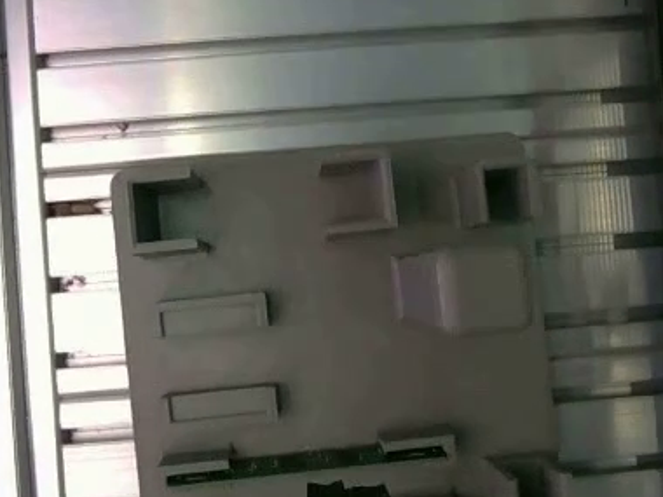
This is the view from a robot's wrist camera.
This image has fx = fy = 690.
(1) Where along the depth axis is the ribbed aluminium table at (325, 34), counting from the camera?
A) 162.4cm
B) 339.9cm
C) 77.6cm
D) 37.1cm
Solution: D
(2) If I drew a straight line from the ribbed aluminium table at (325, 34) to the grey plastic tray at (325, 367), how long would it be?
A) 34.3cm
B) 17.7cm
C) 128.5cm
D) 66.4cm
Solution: B
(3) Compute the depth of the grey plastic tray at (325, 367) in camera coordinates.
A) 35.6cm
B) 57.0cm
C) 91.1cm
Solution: A
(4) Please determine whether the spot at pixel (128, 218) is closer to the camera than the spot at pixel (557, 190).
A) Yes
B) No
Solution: A
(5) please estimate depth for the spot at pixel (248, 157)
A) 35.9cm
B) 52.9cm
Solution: A
